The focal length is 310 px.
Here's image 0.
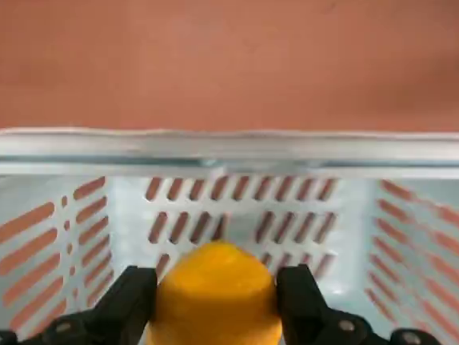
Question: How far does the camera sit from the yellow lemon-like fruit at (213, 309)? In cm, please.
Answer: 12.0

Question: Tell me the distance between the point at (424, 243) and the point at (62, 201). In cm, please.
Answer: 27.2

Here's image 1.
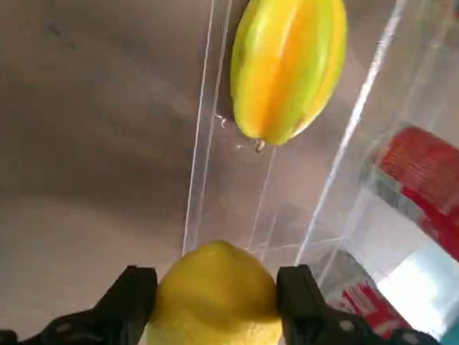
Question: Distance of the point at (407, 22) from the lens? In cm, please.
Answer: 25.0

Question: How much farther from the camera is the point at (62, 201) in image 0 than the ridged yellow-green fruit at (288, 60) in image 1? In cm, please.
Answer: 5.3

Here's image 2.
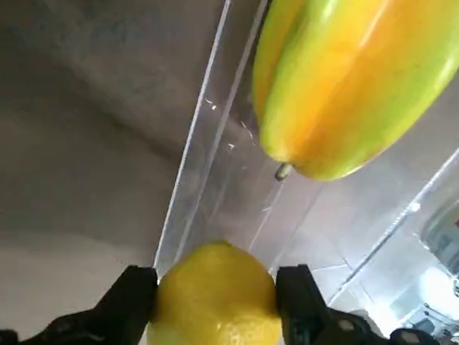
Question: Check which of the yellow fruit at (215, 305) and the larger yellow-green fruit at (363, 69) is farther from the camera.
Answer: yellow fruit

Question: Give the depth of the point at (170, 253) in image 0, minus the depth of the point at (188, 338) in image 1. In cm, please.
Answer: 21.1

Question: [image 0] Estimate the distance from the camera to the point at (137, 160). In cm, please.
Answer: 12.7

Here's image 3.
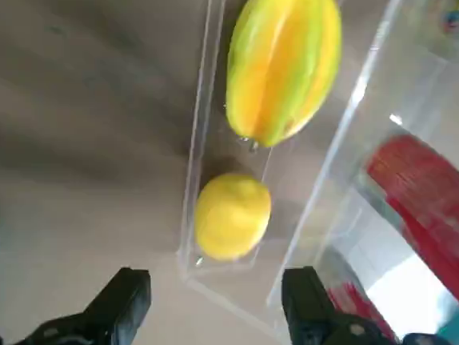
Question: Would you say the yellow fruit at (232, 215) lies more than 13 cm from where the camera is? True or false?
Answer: True

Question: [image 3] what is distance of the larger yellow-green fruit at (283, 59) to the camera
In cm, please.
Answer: 17.4

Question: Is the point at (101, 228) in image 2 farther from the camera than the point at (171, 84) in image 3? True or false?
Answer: False

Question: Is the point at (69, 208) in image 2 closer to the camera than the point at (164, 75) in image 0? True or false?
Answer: True

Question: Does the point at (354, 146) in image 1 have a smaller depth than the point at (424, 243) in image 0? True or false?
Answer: False

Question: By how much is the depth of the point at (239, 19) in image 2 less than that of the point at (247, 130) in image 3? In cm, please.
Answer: 8.3

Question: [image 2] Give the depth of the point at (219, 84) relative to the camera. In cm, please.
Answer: 14.4

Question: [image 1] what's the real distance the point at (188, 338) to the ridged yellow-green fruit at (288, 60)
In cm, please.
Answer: 14.5

